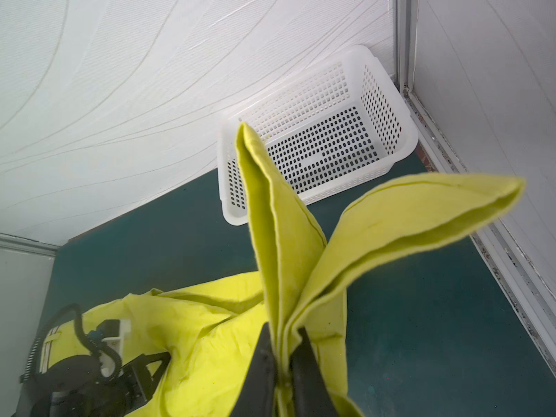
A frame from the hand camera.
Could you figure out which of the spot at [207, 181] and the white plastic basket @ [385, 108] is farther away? spot at [207, 181]
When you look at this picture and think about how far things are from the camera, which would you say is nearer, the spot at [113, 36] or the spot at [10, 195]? spot at [113, 36]
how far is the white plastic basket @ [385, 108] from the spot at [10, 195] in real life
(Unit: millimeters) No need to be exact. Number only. 973
